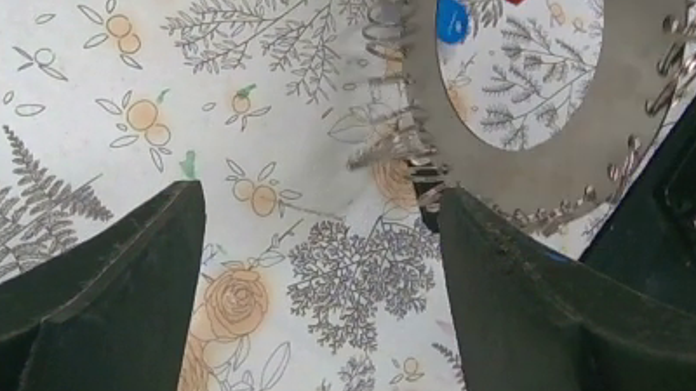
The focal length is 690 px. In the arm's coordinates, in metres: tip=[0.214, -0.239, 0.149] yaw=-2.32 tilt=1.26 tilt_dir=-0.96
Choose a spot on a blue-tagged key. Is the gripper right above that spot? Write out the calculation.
Blue-tagged key: pixel (453, 23)
Spot straight below the gripper: (135, 256)
Offset right in the picture ≈ 0.146 m
Offset up in the picture ≈ 0.125 m
Picture right, in the arm's axes = (cos(yaw), sin(yaw)) = (cos(-2.32), sin(-2.32)) = (-0.681, -0.732)
Picture up, in the arm's axes = (-sin(yaw), cos(yaw)) = (0.732, -0.681)
Move = offset right × picture right + offset up × picture up = 0.146 × (-0.681, -0.732) + 0.125 × (0.732, -0.681) = (-0.008, -0.192) m
Goal = tip + move = (0.214, -0.239) + (-0.008, -0.192) = (0.206, -0.431) m
Length of the move = √((-0.008)² + (-0.192)²) = 0.192 m
Lined up (within 0.02 m)? 0.192 ≥ 0.02, so no
